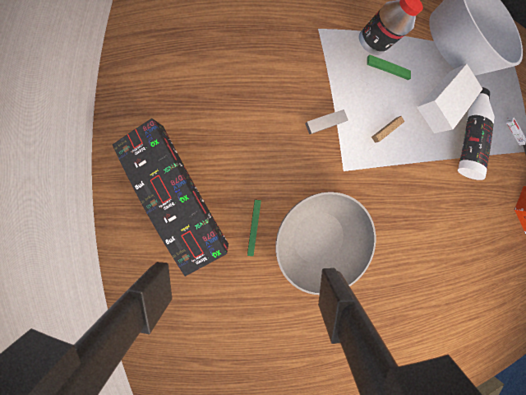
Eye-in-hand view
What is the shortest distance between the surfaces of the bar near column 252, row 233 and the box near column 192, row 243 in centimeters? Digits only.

3

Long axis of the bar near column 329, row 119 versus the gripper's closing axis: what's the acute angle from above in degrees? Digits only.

23

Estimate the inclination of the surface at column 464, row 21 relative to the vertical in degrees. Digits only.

4

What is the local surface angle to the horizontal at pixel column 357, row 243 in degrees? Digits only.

47

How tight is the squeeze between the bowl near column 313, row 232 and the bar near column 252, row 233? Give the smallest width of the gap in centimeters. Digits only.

3

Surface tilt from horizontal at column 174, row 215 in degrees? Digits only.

0

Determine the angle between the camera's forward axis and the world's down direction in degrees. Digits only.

6

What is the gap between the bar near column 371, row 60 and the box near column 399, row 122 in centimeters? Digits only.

8

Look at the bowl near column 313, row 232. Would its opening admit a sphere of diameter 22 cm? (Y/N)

N

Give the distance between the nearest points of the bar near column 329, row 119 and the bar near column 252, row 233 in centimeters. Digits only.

12

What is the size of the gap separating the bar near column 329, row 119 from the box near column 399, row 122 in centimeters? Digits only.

5

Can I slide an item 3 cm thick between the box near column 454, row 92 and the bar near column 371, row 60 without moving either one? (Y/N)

Y

